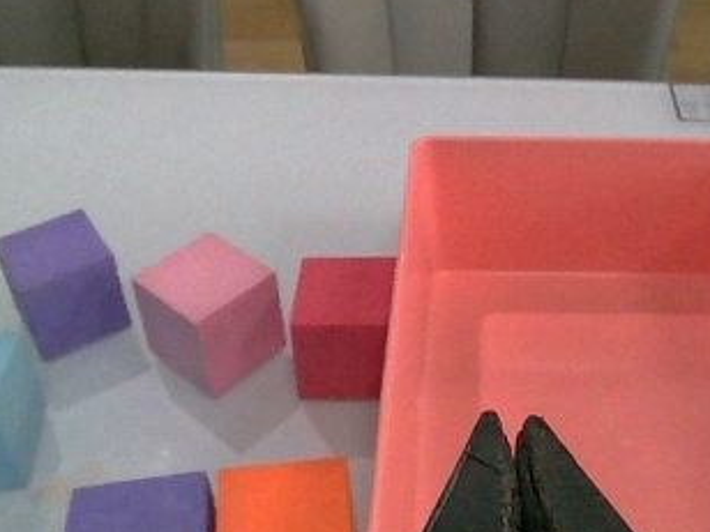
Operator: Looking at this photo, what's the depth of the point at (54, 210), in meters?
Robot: About 0.719 meters
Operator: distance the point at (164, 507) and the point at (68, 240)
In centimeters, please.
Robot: About 22.3 centimeters
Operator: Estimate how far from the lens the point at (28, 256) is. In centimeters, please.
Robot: About 56.8 centimeters
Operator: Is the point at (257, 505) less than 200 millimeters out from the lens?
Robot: No
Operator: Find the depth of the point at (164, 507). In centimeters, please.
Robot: About 41.5 centimeters
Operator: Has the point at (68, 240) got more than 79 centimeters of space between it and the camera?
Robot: No
